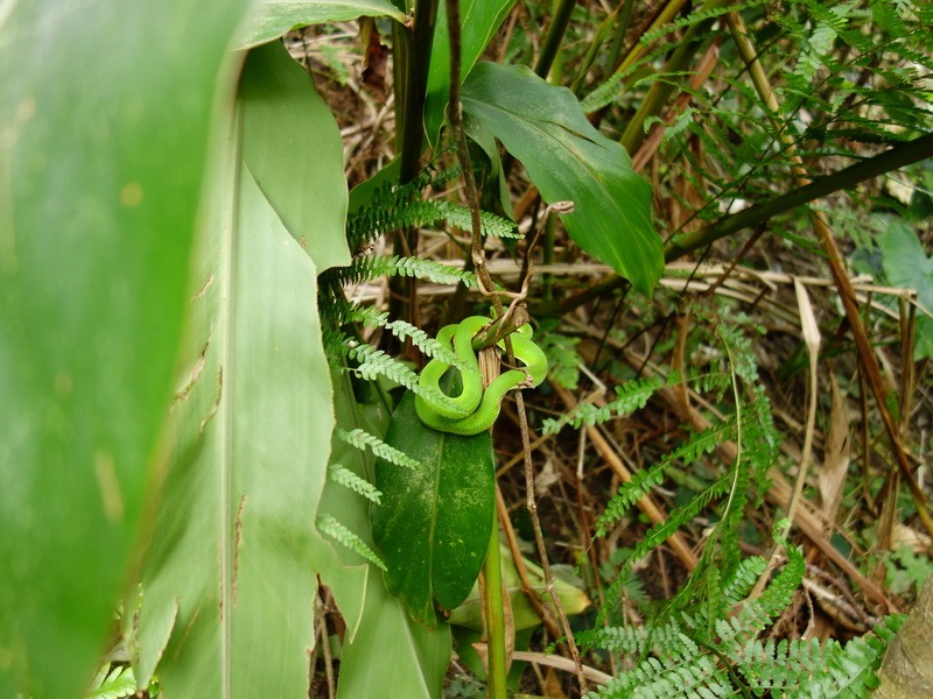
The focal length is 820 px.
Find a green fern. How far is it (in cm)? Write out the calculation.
Position in the image: (416, 212)
Edges: (349, 217), (512, 221)
Size in the image = sqrt((512 - 349)^2 + (221 - 217)^2) = 163 px
True size: about 11.2 cm
Depth = focal length * true size / size in the image = 820 * 11.2 / 163 = 56.3 cm
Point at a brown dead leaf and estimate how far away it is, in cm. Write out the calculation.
Position in the image: (835, 453)
Edges: (830, 521), (835, 378)
Size in the image = sqrt((835 - 830)^2 + (521 - 378)^2) = 143 px
True size: about 14.9 cm
Depth = focal length * true size / size in the image = 820 * 14.9 / 143 = 85.4 cm
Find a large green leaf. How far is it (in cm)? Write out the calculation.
Position in the image: (570, 166)
Edges: (482, 63), (659, 275)
Size in the image = sqrt((659 - 482)^2 + (275 - 63)^2) = 276 px
True size: about 19.6 cm
Depth = focal length * true size / size in the image = 820 * 19.6 / 276 = 58.2 cm
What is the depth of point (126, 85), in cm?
29.2
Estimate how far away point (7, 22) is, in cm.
32.5
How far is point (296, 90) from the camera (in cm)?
51.1
